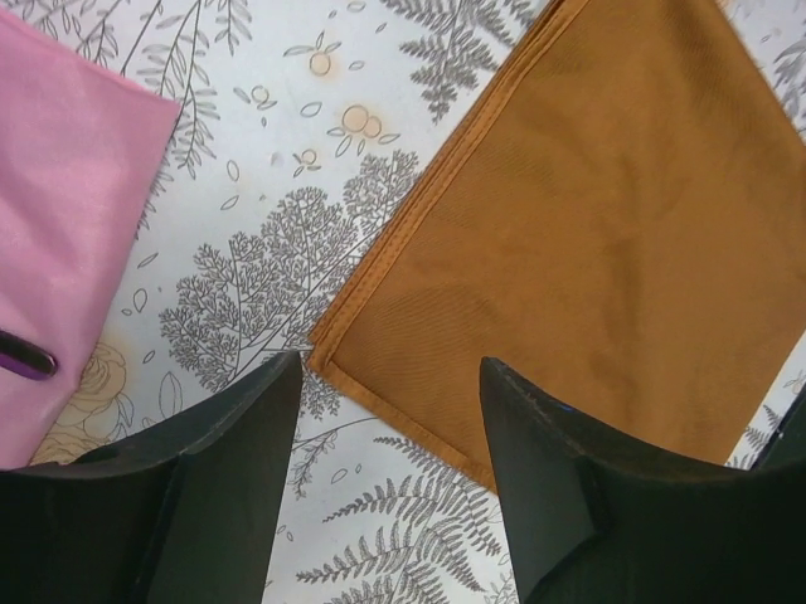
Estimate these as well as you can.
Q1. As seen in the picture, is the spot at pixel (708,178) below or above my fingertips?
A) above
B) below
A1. A

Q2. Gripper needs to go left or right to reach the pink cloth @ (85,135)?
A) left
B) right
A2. A

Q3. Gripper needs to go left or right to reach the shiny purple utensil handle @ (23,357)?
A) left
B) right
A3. A

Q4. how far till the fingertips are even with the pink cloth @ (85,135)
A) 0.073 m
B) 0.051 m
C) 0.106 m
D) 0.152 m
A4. B

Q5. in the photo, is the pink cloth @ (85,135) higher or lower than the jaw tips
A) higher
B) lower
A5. A

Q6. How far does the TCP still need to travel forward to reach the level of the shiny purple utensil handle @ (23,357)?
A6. 0.013 m

